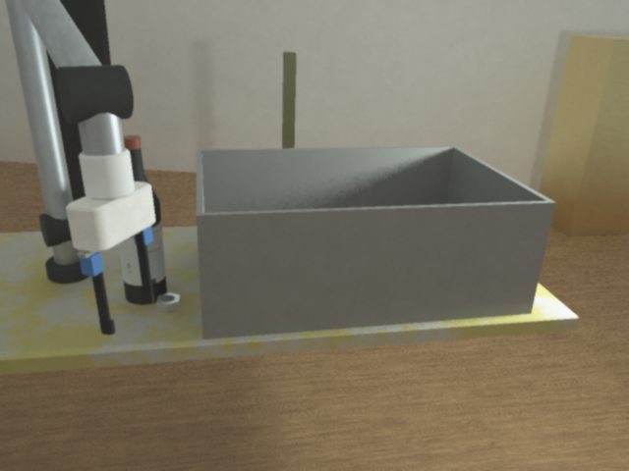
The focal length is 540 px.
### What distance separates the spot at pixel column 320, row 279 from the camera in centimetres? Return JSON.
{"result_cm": 89.7}

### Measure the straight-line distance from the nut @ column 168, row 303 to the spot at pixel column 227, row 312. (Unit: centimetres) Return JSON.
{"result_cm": 13.8}

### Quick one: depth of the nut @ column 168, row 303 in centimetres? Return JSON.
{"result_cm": 96.1}

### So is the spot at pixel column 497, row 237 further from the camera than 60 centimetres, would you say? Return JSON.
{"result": true}

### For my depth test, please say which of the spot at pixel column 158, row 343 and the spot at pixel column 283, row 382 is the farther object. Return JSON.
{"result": "spot at pixel column 283, row 382"}

